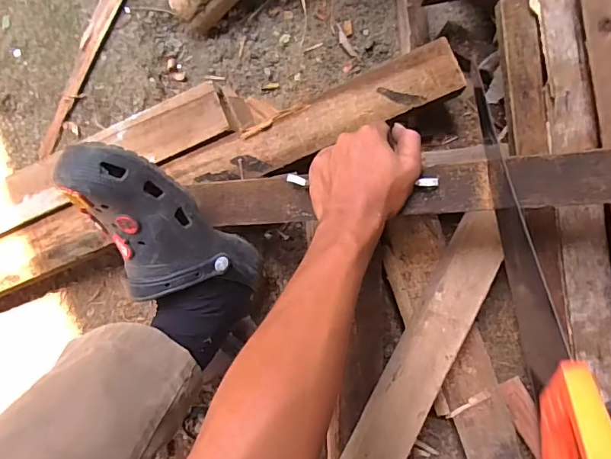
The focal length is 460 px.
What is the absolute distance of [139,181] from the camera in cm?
39.6

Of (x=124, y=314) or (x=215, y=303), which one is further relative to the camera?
(x=124, y=314)

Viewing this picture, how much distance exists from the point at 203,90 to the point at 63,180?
0.220 m

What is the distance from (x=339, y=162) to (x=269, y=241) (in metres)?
0.220

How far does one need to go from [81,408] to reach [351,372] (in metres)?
0.293

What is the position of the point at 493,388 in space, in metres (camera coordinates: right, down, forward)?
(0.223, 0.189, 0.553)

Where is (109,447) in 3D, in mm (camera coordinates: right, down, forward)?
(-148, 164, 351)

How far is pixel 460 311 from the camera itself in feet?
1.699

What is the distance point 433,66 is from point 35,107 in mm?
525

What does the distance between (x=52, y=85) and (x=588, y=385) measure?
686mm

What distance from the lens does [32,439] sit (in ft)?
1.078

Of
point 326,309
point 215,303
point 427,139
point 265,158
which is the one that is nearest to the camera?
point 326,309

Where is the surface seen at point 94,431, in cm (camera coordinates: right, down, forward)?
(-15.8, 15.2, 34.8)

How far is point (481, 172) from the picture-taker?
42.2 centimetres

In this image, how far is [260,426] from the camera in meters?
0.243

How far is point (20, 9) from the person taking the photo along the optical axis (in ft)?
2.106

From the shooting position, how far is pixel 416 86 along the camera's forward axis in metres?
0.510

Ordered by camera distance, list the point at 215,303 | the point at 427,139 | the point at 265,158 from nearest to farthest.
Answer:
the point at 215,303
the point at 265,158
the point at 427,139

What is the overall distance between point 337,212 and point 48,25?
517 mm

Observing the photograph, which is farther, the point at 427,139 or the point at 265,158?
the point at 427,139

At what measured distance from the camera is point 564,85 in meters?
0.486

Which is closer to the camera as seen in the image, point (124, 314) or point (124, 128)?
point (124, 128)

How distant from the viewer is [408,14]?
1.896ft
